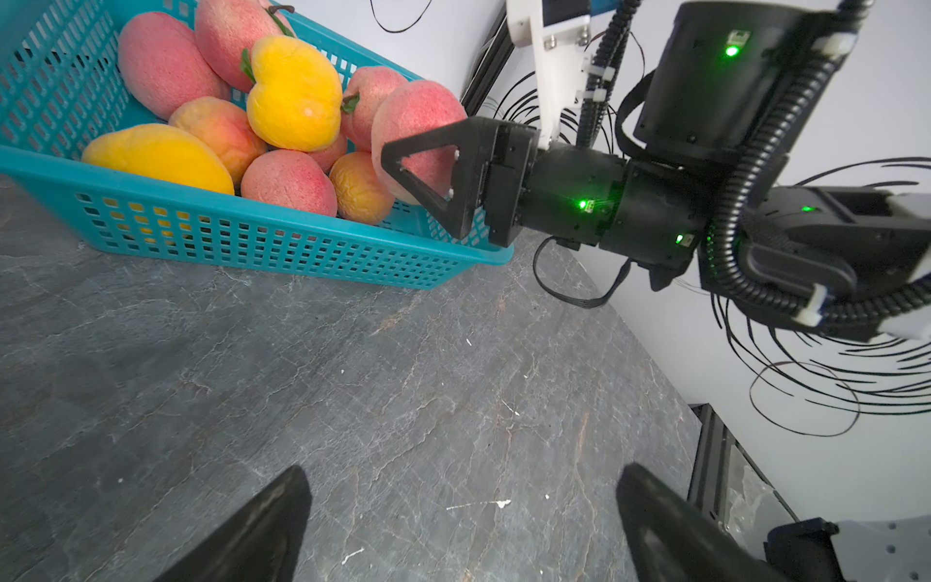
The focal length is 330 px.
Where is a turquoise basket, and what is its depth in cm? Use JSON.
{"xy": [189, 231], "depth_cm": 21.8}
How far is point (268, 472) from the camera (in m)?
0.222
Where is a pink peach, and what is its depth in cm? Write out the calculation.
Pixel: (166, 71)
Opposite edges: (129, 91), (197, 47)
Apparent size = √((197 - 129)² + (91 - 47)²) = 81 px
Actual size ≈ 6.4 cm
Distance = focal length × actual size / apparent size = 330 × 6.4 / 81 = 26.1 cm
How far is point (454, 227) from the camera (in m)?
0.206
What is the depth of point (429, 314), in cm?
36.4
